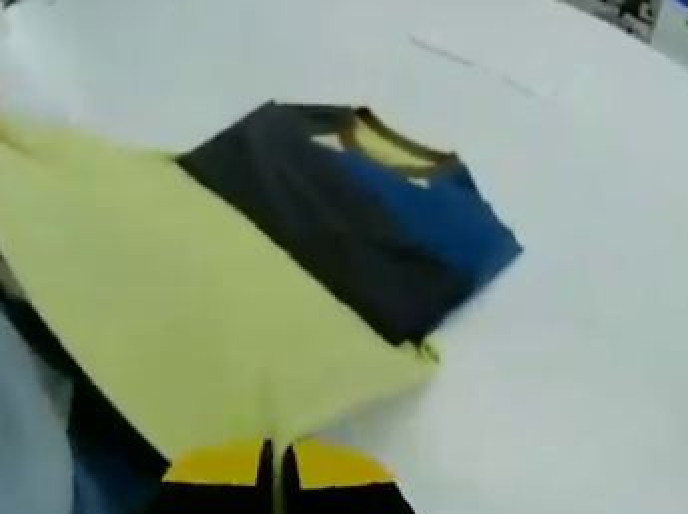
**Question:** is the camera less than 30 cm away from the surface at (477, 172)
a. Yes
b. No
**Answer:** b. No

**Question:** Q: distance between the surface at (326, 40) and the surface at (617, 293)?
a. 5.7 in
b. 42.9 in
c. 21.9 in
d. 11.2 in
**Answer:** c. 21.9 in

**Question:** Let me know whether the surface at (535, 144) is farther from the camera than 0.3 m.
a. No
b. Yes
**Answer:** b. Yes

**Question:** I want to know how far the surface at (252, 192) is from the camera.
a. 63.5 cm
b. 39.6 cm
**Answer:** b. 39.6 cm

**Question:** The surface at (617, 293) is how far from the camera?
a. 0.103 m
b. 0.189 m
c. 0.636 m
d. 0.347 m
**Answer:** d. 0.347 m

